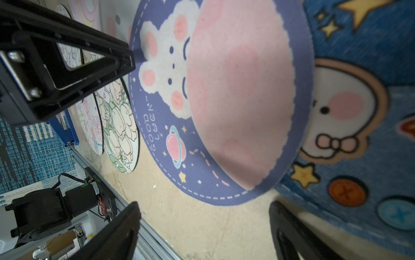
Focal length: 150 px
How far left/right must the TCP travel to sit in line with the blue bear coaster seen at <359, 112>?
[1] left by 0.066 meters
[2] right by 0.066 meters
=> [2] right by 0.066 meters
